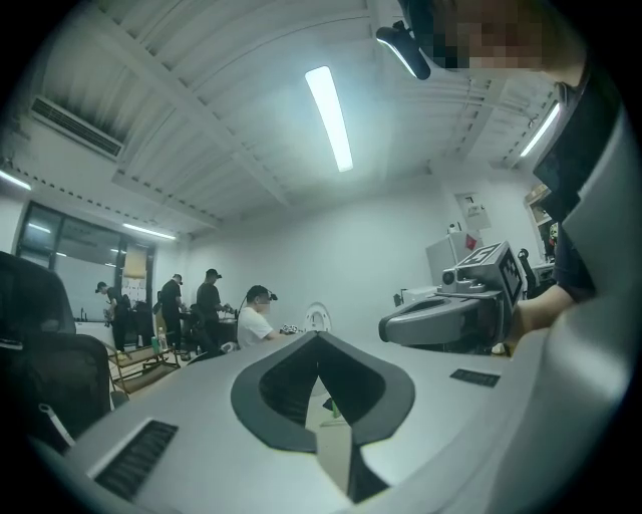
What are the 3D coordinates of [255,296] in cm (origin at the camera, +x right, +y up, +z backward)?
(-57.9, -41.8, -134.6)

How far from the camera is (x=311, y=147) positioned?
176.8cm

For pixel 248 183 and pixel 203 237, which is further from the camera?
pixel 203 237

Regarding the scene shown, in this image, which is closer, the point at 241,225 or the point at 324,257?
the point at 324,257

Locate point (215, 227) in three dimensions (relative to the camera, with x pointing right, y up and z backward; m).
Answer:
(-2.297, 0.573, -3.044)

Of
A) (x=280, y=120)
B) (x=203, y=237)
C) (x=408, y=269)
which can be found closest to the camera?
(x=280, y=120)

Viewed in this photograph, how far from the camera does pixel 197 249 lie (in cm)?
334.9

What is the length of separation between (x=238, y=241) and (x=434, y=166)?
3.940 m

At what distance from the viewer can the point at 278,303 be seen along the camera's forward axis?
242.0 cm

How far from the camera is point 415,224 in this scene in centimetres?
202.6

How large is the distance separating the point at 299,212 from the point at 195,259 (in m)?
3.043

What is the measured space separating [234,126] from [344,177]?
1.801 m

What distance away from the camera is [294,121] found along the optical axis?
1.380 metres

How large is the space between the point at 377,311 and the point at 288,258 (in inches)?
63.81

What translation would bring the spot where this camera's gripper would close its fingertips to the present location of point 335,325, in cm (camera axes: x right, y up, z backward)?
(27.2, -102.3, -197.5)

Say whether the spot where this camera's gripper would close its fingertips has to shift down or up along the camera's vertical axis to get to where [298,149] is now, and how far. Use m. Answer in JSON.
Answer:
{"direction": "up", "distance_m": 1.424}

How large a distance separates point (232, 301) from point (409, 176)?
13.245ft

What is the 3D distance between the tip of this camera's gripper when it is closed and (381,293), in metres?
2.144

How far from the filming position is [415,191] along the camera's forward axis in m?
2.127

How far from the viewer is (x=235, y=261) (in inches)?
112.64

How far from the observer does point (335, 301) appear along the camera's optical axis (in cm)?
215.9

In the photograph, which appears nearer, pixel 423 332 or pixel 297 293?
pixel 423 332

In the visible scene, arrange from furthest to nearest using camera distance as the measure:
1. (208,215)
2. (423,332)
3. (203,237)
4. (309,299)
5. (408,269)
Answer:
(203,237) > (208,215) > (309,299) > (408,269) > (423,332)

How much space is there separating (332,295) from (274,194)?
183.4 centimetres

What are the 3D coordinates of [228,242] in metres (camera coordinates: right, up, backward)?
(-1.924, 0.222, -3.031)

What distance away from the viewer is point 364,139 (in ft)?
5.503

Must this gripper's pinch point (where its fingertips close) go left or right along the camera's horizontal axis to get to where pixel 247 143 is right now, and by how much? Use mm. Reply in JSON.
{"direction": "left", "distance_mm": 862}
